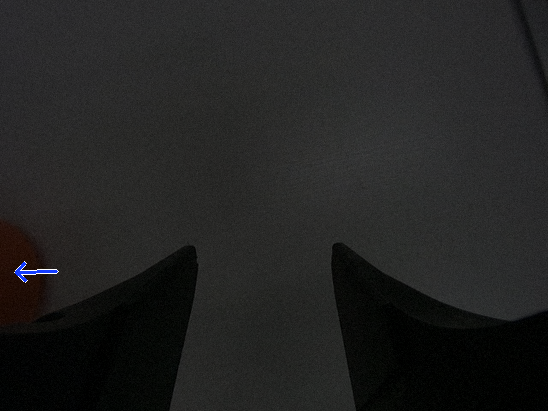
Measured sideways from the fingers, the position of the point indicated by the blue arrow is 238 millimeters left.
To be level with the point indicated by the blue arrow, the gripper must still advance 76 millimeters.
